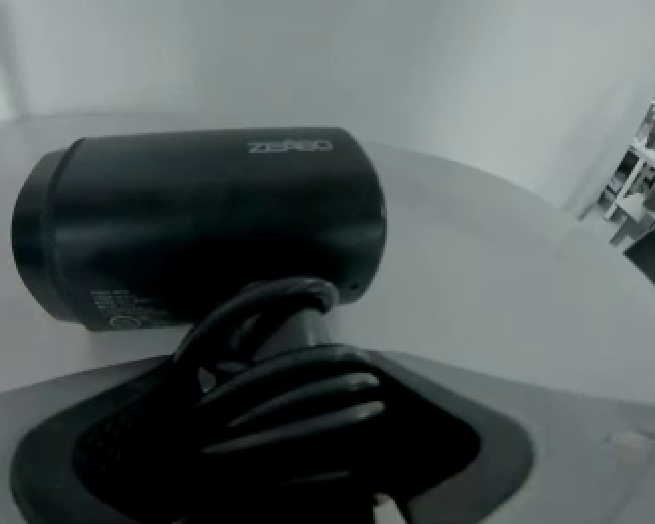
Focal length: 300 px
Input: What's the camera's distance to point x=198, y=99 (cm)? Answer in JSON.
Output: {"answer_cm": 28.0}
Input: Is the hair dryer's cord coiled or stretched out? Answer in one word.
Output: Coiled
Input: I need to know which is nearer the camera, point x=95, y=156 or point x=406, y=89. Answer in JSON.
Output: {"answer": "point x=95, y=156"}
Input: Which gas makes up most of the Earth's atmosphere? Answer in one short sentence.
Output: Nitrogen makes up most of the Earth's atmosphere.
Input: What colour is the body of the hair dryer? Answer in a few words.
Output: Black
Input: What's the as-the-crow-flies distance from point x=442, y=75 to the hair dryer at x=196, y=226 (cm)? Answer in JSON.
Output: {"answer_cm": 44.6}
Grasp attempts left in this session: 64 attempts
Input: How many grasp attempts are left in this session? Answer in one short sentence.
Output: There are 64 attempts left.
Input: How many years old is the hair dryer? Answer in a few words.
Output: Can't tell from the photo
